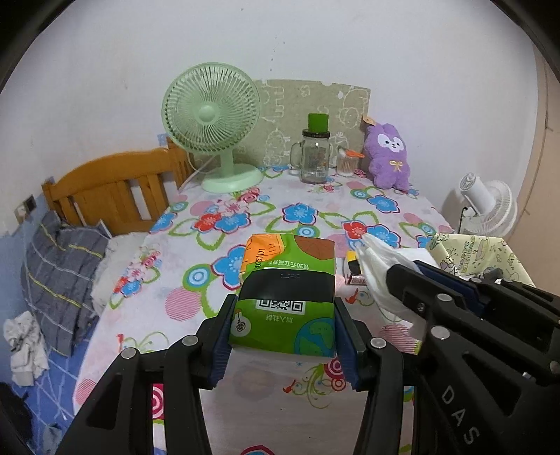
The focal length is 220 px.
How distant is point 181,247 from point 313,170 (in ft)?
1.201

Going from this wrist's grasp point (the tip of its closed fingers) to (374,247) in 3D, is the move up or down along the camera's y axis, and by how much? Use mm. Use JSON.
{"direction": "up", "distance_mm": 33}

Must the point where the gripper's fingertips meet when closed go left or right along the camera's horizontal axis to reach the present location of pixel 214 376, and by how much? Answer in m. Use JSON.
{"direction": "left", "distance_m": 0.025}

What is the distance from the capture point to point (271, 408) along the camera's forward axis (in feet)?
0.562

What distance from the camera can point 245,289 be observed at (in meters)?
0.106

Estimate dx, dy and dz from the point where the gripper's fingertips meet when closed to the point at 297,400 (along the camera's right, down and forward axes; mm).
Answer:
(16, 125, 48)

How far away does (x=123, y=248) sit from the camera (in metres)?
0.498

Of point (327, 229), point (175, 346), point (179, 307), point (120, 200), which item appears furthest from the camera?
point (120, 200)

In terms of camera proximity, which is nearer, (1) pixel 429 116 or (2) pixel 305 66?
(2) pixel 305 66

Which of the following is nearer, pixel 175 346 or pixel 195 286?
pixel 175 346

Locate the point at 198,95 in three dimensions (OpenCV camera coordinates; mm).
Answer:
(-164, -292, 325)

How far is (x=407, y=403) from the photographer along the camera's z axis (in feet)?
0.523

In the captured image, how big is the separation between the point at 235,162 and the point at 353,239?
0.469m

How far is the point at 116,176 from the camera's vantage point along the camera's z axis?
23.62 inches

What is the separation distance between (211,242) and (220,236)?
1.9 centimetres

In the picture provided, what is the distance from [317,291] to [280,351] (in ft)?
0.114

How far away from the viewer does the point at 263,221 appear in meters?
0.420

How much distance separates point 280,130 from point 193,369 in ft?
2.152

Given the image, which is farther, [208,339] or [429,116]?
[429,116]

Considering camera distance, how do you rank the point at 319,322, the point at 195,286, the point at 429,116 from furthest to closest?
the point at 429,116
the point at 195,286
the point at 319,322

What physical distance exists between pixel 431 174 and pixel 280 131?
592 mm

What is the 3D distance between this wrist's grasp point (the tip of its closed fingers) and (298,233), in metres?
0.267

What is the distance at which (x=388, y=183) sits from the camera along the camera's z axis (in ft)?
1.751

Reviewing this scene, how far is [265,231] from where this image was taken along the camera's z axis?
1.296 feet

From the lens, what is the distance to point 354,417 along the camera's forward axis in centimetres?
15.8

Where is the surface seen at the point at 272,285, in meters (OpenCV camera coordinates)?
(-0.005, 0.020, 0.106)

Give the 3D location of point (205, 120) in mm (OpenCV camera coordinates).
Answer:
(-152, -249, 359)
